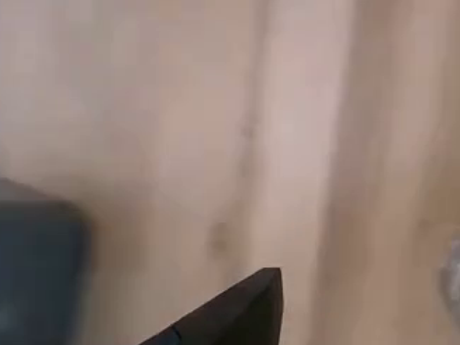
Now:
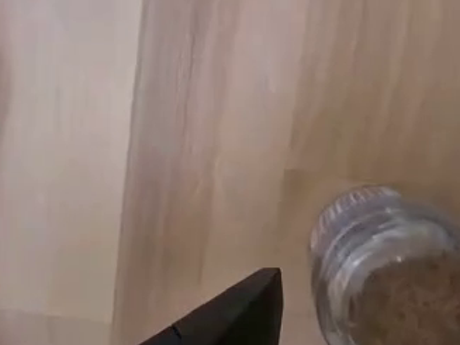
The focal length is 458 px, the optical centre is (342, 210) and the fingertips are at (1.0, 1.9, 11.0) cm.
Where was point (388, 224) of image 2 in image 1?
out of view
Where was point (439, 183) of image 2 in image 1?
out of view
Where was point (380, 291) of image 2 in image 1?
out of view
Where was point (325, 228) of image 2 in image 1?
[448, 255]
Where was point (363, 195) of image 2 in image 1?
out of view
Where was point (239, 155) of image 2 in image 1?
[388, 212]
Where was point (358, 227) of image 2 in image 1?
out of view
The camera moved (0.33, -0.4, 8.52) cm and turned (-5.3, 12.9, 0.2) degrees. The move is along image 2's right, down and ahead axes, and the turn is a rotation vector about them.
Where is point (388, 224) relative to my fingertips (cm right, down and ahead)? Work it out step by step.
In image 1: out of view, so can't triangulate
Depth ≈ 9.5 cm
Right of the camera = (x − centre x) × depth ÷ focal length = (388 − 342) × 9.5 ÷ 458 = 1.0 cm
Down from the camera = (y − centre y) × depth ÷ focal length = (224 − 210) × 9.5 ÷ 458 = 0.3 cm
From the fingertips = (right, down, depth) − fingertips = (1.0, 0.3, 9.5) − (1.0, 1.9, 11.0) = (0.0, -1.6, -1.5) cm
Between the fingers? no
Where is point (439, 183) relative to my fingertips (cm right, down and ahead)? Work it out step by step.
In image 1: out of view, so can't triangulate
Depth ≈ 14.6 cm
Right of the camera = (x − centre x) × depth ÷ focal length = (439 − 342) × 14.6 ÷ 458 = 3.1 cm
Down from the camera = (y − centre y) × depth ÷ focal length = (183 − 210) × 14.6 ÷ 458 = -0.9 cm
From the fingertips = (right, down, depth) − fingertips = (3.1, -0.9, 14.6) − (1.0, 1.9, 11.0) = (2.1, -2.8, 3.6) cm
Between the fingers? no
